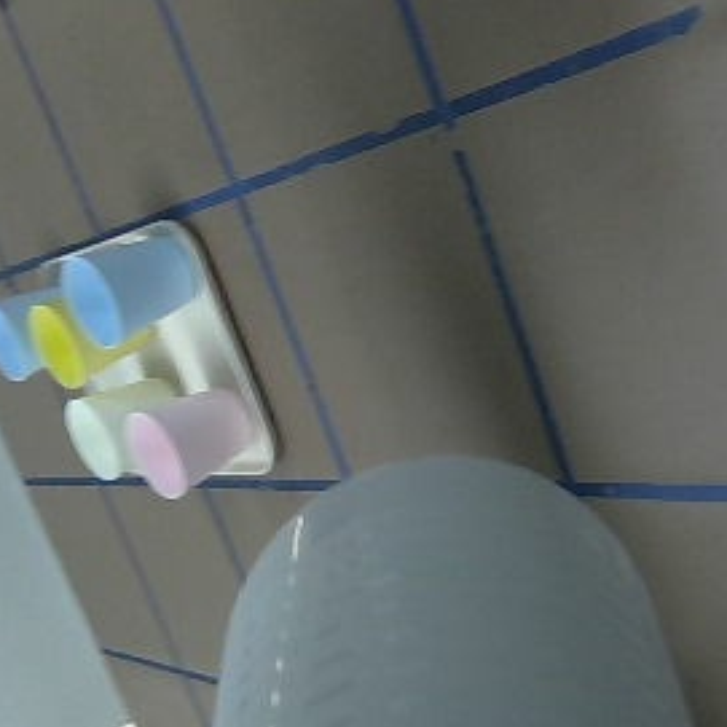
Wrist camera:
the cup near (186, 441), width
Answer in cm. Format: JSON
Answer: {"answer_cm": 6.5}
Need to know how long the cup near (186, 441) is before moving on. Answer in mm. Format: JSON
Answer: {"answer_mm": 102}
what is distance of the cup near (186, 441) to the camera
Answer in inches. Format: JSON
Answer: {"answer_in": 39.0}
